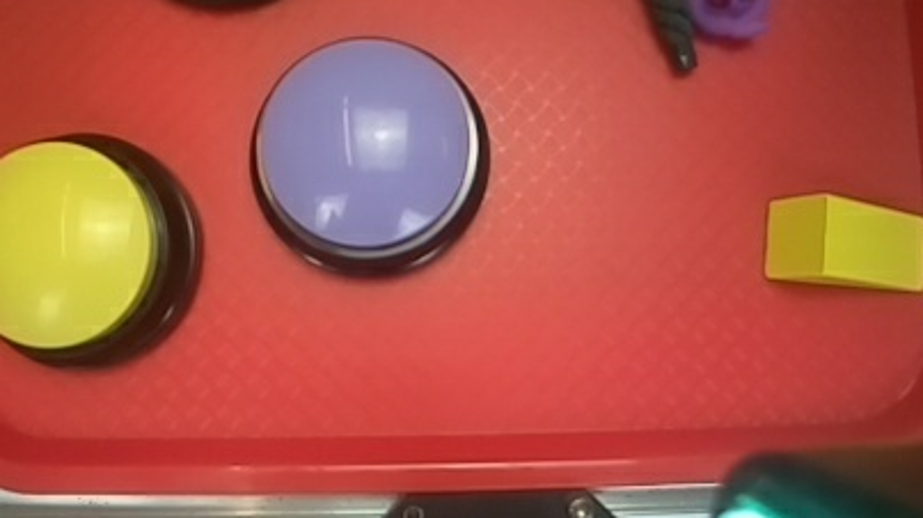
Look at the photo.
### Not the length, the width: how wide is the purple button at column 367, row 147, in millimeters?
77 mm

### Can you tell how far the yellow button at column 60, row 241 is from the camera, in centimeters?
24.8 cm

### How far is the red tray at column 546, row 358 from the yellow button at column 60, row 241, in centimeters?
17.7 cm

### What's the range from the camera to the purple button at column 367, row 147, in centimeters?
25.8 cm

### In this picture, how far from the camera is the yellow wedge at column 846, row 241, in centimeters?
27.2 cm

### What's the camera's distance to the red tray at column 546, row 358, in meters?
0.290 m

